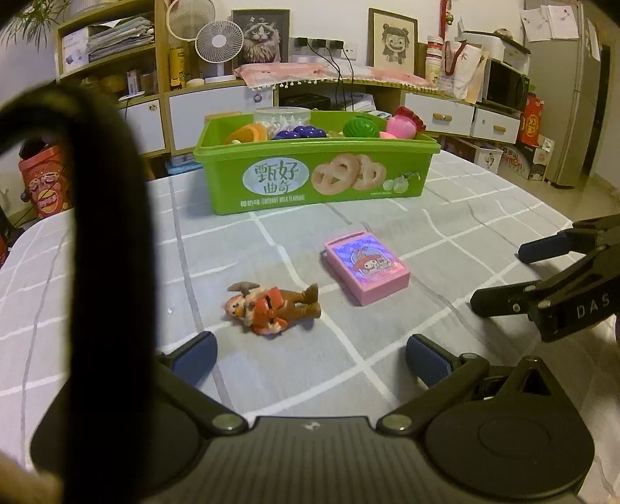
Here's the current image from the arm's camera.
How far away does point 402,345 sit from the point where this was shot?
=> ~6.0 inches
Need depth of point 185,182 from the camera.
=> ~13.1 inches
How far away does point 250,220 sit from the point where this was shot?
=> ~10.0 inches
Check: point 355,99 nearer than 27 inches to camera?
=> nope
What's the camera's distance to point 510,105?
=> ~45.1 inches
